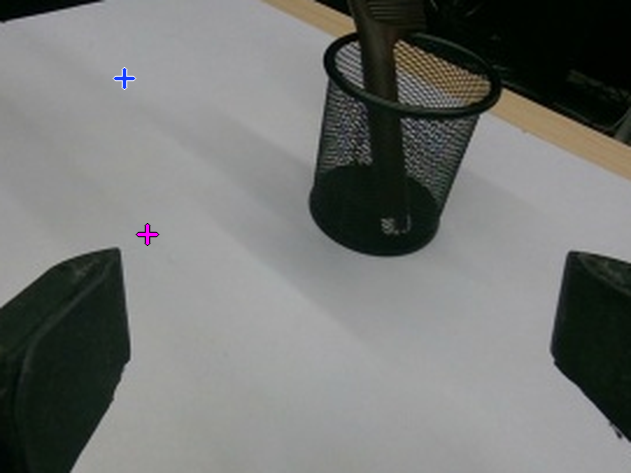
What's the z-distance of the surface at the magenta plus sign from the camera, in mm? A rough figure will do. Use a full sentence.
The surface at the magenta plus sign has a depth from the camera of 287 mm.
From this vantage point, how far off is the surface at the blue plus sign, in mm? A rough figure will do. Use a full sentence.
The depth at the surface at the blue plus sign is 406 mm.
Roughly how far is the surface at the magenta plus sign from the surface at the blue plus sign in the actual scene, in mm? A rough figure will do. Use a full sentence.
The direct distance between the surface at the magenta plus sign and the surface at the blue plus sign works out to 184 mm.
